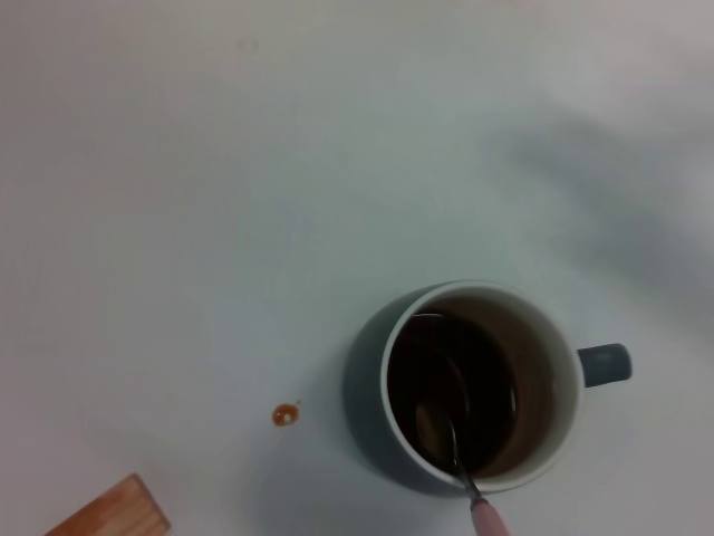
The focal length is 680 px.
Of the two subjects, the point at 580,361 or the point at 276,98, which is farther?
the point at 276,98

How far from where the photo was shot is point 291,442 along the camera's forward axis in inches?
12.74

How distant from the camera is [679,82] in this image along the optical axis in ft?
1.301

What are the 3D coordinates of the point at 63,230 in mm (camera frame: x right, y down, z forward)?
(-139, -20, 332)

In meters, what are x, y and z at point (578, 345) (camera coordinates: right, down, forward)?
(0.118, 0.039, 0.352)

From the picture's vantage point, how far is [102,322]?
32.5 cm

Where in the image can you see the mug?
[362, 385]

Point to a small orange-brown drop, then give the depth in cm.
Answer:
[286, 415], 32.6 cm

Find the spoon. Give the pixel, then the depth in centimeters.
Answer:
(471, 487), 24.7 centimeters

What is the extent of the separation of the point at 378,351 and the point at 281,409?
0.077 meters

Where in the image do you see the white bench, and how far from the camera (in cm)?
[223, 200], 34.6 cm

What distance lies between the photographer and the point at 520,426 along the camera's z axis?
30.9 centimetres

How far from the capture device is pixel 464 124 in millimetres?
373

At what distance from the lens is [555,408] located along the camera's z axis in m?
0.274

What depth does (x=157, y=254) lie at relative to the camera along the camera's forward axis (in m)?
0.336

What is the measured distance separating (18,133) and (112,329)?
110 millimetres

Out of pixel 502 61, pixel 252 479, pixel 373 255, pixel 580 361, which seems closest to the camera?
pixel 580 361

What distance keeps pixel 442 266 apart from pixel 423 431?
84mm

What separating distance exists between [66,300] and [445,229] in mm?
191

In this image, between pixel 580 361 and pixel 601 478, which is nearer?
pixel 580 361

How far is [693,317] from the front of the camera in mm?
364
